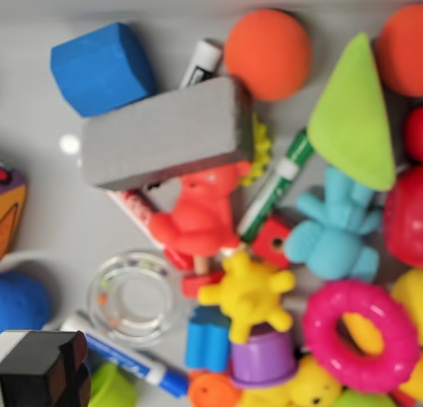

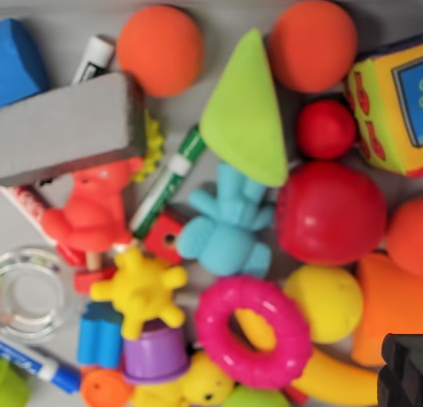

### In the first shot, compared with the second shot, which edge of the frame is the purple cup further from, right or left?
Left.

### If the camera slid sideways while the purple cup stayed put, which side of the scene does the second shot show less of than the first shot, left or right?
Left.

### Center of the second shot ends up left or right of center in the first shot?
Right.

